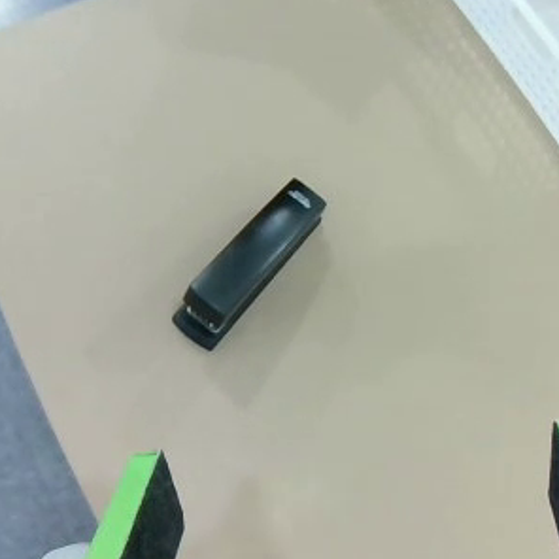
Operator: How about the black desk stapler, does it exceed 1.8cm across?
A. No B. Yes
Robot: B
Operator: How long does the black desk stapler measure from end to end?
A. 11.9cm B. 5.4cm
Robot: A
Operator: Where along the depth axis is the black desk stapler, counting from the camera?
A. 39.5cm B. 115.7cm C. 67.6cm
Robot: A
